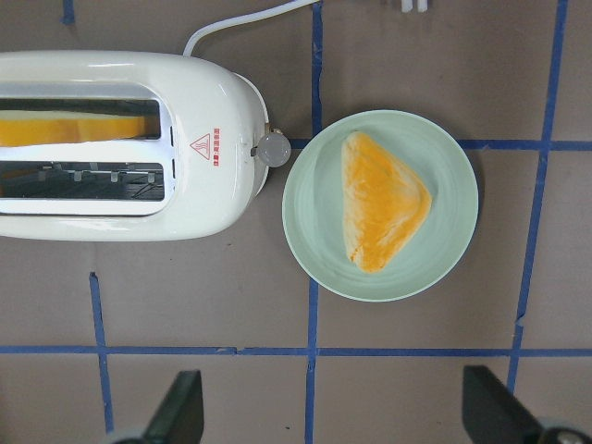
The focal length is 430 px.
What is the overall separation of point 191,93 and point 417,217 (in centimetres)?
25.2

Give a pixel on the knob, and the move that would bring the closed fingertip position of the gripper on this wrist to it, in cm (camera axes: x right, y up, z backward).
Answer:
[275,148], offset (-3.0, 11.1, -14.7)

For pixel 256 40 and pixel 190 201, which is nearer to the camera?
pixel 190 201

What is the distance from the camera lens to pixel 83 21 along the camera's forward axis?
1.374ft

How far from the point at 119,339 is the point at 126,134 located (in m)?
0.30

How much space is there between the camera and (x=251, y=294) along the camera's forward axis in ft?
1.59

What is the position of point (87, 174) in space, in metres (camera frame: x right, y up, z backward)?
(-0.180, 0.038, -0.360)

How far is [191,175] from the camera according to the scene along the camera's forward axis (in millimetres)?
293

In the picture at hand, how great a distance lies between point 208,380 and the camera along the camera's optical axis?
20.07 inches

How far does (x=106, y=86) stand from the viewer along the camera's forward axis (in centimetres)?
28.0

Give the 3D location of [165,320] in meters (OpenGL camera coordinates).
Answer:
(-0.157, -0.116, -0.491)

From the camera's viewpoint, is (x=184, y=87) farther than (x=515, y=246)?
No

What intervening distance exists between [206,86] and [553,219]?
39.4 centimetres

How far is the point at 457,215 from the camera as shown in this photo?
0.45 meters

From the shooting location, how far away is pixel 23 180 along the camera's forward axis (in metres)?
0.33

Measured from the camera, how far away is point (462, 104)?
0.44 metres

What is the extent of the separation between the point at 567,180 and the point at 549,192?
0.071 feet

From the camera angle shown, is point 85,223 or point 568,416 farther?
point 568,416
